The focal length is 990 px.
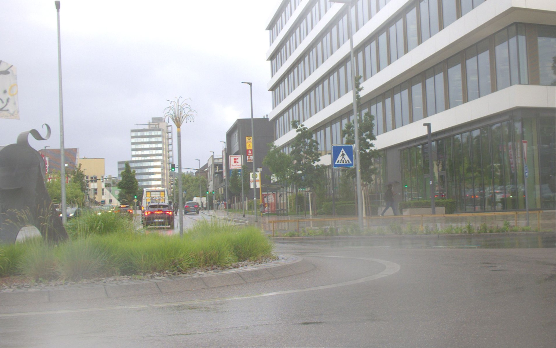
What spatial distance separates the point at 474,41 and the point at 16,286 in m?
42.9

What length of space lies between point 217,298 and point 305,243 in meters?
21.5

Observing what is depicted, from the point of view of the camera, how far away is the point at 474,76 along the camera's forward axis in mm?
56942

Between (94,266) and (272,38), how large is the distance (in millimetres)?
20601

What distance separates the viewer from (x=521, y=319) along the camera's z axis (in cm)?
1031

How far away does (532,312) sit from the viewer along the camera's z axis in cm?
1075

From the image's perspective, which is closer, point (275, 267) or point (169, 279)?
point (169, 279)

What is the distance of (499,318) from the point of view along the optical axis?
10305 millimetres

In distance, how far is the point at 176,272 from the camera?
14969mm

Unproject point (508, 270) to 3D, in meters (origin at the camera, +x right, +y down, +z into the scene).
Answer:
(3.89, 1.65, 16.57)

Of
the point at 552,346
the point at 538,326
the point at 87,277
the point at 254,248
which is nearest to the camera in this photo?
the point at 552,346

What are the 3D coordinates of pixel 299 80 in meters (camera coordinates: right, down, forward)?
(0.82, -3.06, 34.14)

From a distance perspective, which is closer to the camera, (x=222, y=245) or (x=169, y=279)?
(x=169, y=279)

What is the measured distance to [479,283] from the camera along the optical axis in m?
14.4

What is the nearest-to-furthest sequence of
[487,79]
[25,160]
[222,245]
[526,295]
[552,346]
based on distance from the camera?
[552,346]
[526,295]
[222,245]
[25,160]
[487,79]

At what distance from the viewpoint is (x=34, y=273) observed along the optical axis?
50.2 ft

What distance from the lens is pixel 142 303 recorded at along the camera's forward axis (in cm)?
1292

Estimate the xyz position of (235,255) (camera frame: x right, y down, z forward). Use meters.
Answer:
(-0.65, 1.35, 15.95)

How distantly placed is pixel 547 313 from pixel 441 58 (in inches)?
1968

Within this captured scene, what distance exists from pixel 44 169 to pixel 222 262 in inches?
177

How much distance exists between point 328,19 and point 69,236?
1806 centimetres

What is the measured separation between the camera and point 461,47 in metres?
56.2

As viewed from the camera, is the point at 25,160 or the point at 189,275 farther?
the point at 25,160
